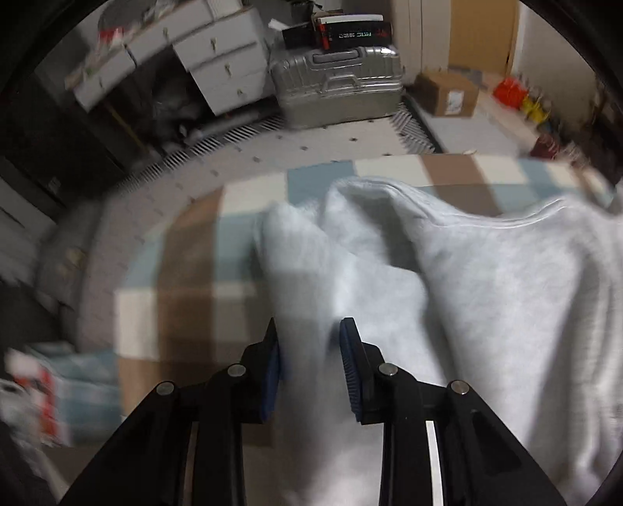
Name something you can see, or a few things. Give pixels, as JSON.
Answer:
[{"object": "checked cover", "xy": [186, 280]}, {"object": "silver suitcase", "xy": [338, 87]}]

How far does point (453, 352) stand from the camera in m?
0.11

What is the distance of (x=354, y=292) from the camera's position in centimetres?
13.0

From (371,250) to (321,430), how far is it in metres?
0.11

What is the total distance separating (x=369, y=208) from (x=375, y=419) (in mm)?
126

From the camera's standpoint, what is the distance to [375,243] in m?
0.15

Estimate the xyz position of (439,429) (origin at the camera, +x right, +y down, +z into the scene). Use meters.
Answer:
(0.045, 0.056, 0.060)

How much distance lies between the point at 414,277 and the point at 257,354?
100 millimetres

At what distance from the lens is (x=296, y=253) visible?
132 millimetres

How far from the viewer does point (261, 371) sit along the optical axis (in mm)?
80

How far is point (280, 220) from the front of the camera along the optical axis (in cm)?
14.1

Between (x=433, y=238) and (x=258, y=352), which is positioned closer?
(x=258, y=352)

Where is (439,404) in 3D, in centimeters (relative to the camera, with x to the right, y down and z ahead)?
(4.3, 4.6, 6.2)

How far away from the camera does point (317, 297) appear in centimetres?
12.2

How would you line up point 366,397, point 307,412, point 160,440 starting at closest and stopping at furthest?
1. point 160,440
2. point 366,397
3. point 307,412

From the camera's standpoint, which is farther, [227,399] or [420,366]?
[420,366]

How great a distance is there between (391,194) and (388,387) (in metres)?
0.12

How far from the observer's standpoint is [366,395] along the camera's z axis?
0.07 metres
